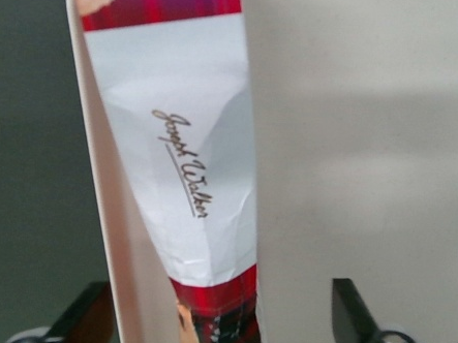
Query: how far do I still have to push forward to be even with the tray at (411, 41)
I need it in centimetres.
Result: 3.1 centimetres in the pointing direction.
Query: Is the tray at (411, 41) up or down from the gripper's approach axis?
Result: Shift up.
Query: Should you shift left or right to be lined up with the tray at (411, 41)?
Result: Confirmed: right.
